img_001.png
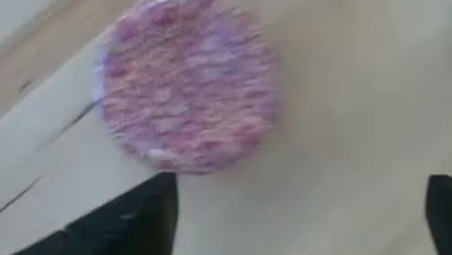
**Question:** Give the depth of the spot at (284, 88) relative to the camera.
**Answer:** about 19.0 cm

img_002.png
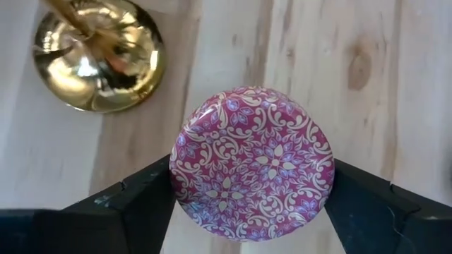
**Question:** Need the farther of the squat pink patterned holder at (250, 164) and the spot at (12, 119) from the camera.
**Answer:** the spot at (12, 119)

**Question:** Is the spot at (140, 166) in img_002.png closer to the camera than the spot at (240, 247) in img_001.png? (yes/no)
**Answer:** yes

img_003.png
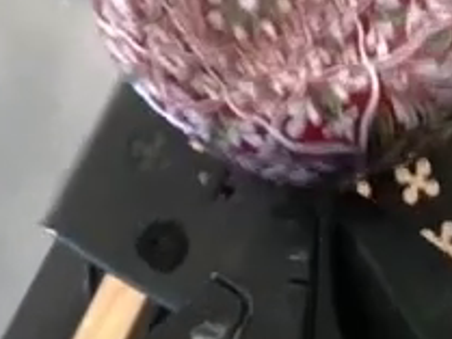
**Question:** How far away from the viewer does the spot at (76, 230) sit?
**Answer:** about 12.2 cm

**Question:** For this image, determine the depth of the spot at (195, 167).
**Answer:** about 11.7 cm

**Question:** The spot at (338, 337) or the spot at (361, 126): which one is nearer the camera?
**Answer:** the spot at (361, 126)

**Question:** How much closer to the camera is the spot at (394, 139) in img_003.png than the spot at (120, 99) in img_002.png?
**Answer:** 4.4 cm

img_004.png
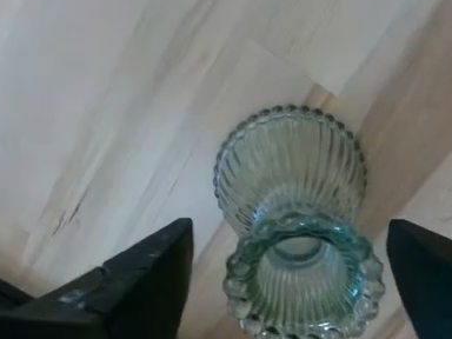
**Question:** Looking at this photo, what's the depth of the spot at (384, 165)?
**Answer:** about 16.9 cm

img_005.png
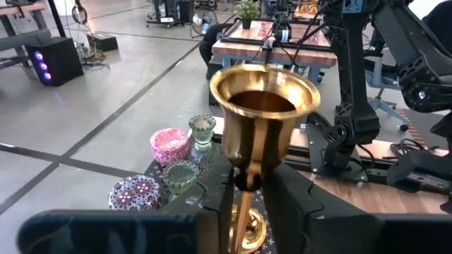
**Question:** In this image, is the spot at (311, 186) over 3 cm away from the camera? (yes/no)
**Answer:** yes

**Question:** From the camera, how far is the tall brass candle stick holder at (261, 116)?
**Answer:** about 6.7 cm

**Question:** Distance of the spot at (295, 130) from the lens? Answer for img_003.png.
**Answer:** about 7.6 cm

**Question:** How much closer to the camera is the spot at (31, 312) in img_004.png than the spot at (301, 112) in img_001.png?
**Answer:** 12.9 cm

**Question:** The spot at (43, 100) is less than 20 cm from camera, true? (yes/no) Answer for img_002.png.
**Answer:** yes

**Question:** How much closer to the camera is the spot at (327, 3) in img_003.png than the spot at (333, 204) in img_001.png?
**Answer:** 11.8 cm

